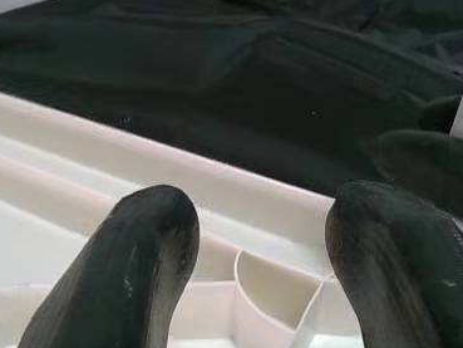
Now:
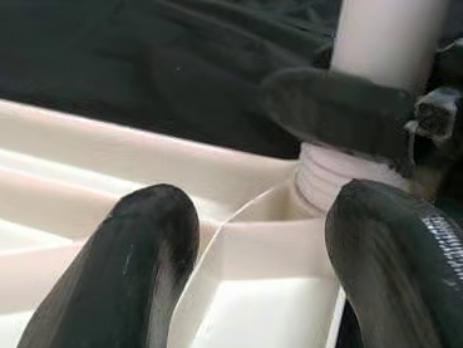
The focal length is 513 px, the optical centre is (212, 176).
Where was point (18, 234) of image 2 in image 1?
hidden
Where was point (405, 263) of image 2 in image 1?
on the gripper
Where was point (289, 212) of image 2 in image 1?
hidden
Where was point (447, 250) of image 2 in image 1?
on the gripper
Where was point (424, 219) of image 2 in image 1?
on the gripper
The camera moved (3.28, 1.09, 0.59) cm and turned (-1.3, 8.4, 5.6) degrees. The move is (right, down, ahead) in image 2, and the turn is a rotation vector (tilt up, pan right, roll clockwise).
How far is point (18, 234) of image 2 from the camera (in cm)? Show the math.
Match in image 1: hidden, so can't triangulate
Depth by eye ≈ 21.3 cm
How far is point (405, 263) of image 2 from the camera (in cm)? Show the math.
Match in image 1: it moves with the camera, so can't triangulate
Depth by eye ≈ 6.8 cm
